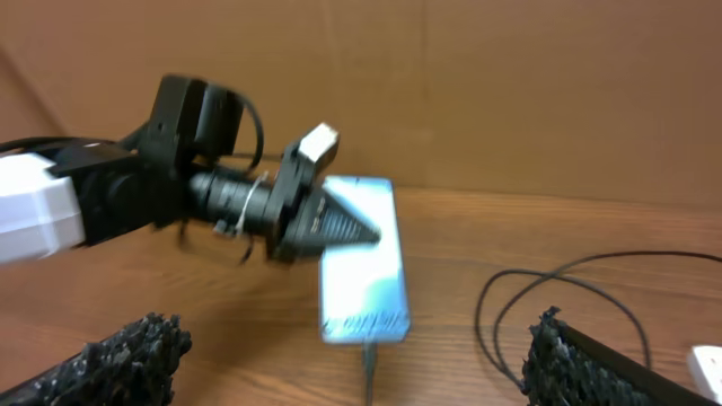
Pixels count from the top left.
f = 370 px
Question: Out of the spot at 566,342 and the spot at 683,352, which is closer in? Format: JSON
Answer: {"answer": "spot at 566,342"}

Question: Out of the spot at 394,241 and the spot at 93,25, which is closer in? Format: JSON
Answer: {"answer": "spot at 394,241"}

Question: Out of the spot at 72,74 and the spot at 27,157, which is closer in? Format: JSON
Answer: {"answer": "spot at 27,157"}

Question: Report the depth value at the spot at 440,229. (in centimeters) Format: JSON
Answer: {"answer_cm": 59.9}

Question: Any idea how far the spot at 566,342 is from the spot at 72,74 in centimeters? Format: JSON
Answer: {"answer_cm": 92.0}

